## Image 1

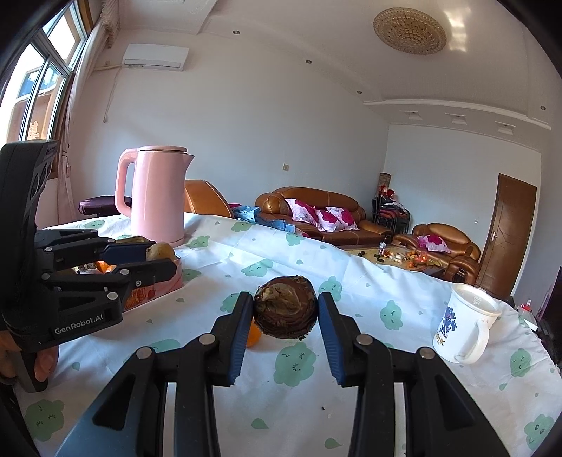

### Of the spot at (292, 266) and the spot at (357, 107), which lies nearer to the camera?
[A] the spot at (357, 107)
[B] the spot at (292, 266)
B

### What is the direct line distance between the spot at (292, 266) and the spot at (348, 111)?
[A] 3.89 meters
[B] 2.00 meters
A

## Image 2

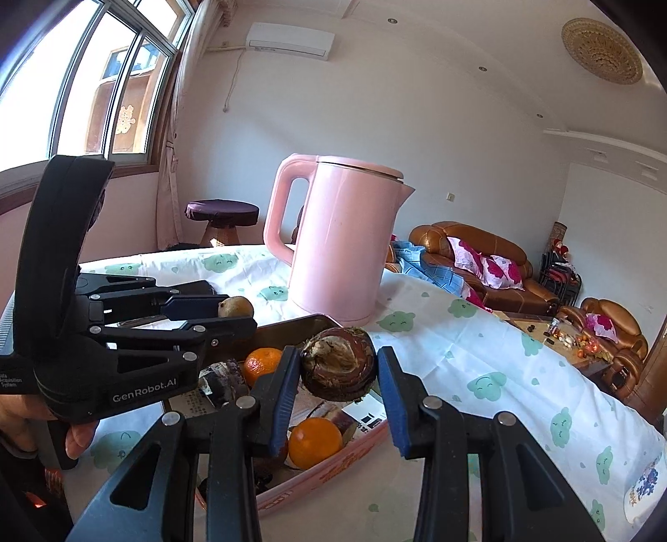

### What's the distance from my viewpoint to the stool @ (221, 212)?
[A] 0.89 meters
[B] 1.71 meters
B

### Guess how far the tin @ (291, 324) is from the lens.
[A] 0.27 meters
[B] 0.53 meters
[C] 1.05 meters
A

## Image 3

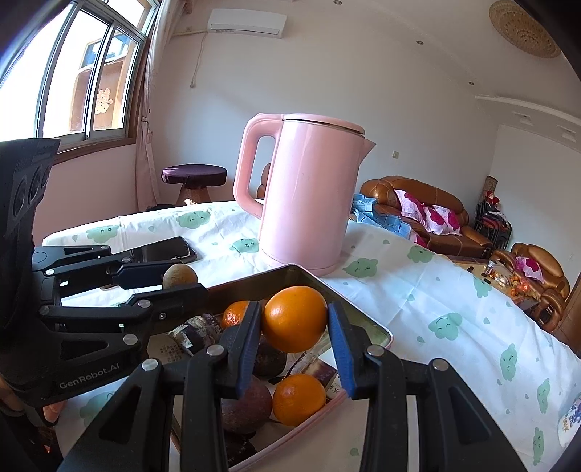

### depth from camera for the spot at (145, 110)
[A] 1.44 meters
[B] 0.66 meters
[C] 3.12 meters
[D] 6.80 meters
A

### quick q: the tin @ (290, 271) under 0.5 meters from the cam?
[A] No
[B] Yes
B

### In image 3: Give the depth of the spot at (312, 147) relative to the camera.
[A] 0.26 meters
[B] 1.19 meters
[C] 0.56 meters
A

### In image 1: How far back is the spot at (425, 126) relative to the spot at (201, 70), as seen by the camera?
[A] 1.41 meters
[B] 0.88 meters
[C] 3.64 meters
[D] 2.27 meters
A

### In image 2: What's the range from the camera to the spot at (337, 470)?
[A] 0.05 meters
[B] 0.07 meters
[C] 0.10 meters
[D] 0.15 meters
D

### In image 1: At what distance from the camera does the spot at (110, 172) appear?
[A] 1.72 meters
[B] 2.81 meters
A

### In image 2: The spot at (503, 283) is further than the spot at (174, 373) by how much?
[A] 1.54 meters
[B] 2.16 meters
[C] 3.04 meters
B

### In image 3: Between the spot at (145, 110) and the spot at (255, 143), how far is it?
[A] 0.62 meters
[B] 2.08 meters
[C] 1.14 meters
B

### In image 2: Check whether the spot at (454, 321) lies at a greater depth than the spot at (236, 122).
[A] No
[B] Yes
A

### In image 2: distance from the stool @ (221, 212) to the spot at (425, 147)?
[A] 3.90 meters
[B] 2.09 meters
B

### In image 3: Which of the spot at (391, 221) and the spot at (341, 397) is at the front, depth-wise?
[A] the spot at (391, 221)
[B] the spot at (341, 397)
B

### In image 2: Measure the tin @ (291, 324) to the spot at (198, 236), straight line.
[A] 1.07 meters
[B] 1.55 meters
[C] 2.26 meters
C

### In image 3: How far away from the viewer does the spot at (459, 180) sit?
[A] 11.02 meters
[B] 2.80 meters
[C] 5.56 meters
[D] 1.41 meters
B

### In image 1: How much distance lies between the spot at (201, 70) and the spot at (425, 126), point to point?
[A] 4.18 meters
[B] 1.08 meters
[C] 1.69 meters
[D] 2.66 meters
A

